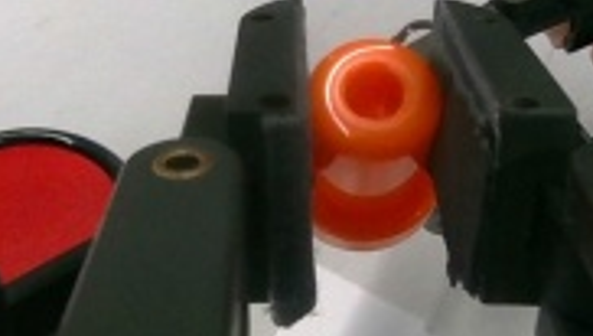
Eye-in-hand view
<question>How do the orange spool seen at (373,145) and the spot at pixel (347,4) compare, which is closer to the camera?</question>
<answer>The orange spool seen at (373,145), by the look of it.</answer>
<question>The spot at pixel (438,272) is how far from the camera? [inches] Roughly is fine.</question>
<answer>Approximately 9 in.</answer>
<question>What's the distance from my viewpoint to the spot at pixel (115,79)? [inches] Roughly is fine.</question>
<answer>That's 10 in.</answer>
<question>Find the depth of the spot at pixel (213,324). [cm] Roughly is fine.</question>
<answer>I'd estimate 6 cm.</answer>
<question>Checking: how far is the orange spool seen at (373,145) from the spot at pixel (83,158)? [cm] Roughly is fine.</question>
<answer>That's roughly 15 cm.</answer>
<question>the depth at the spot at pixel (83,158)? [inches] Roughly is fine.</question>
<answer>Depth: 9 in.</answer>
